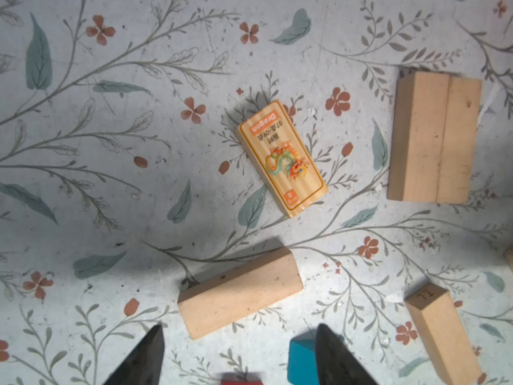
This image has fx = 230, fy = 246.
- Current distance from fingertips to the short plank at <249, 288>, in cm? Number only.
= 4.9
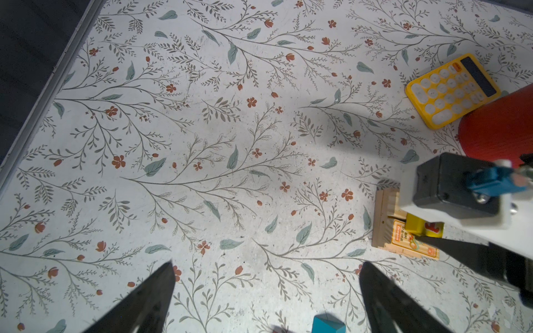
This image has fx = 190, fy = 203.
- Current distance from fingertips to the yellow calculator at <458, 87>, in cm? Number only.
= 42.7
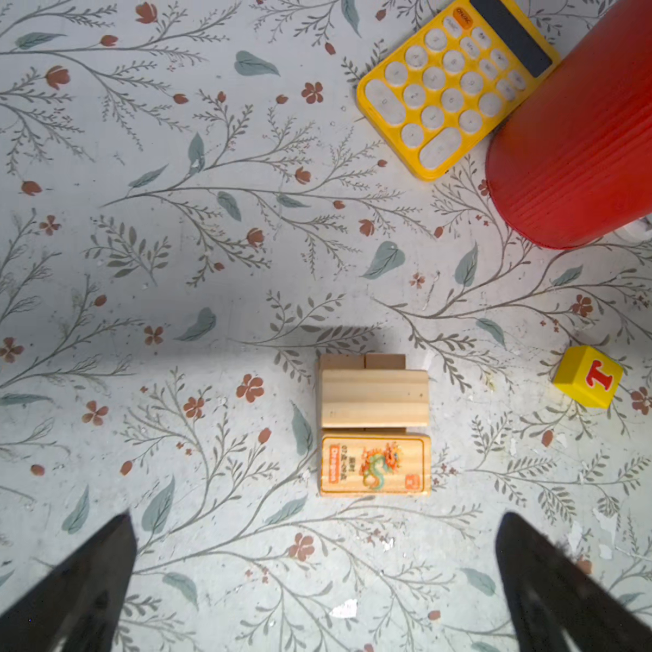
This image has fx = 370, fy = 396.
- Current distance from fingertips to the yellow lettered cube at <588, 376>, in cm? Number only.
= 23.3
